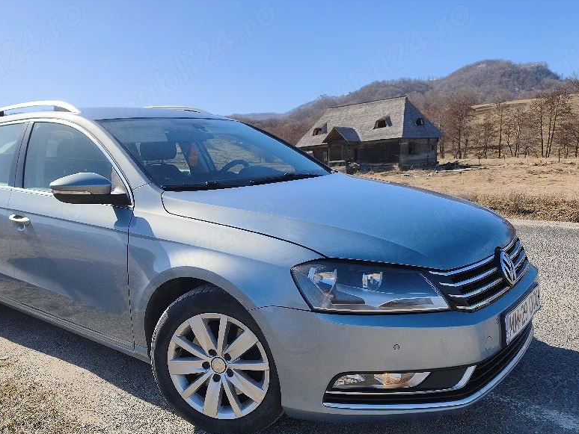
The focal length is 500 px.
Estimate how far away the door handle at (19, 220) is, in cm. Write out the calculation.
Edges: (8, 218), (30, 222)
Physical size ≈ 12.4 cm
Apparent size = √((30 - 8)² + (222 - 218)²) = 22 px
Distance = focal length · physical size / apparent size = 500 · 12.4 / 22 = 281.8 cm
